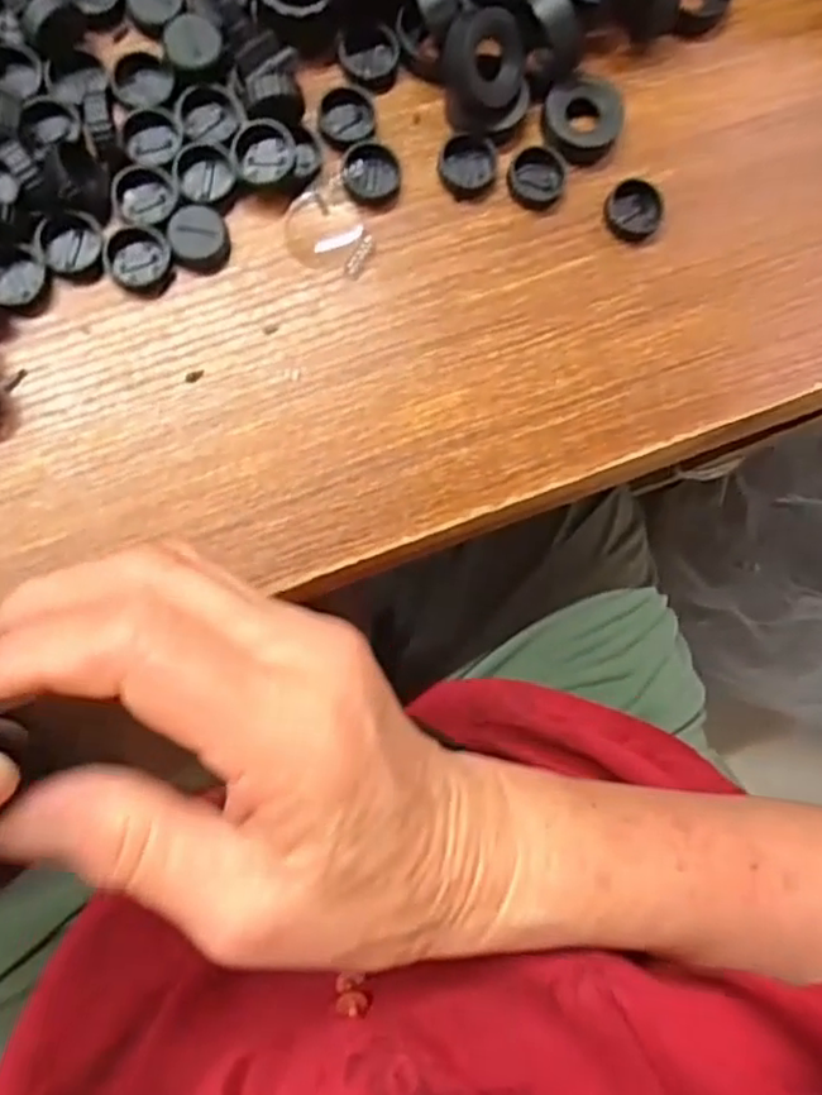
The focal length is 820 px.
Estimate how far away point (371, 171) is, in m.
0.296
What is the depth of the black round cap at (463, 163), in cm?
30.5
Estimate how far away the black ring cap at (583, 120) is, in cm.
30.9
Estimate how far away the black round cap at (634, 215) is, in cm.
31.4
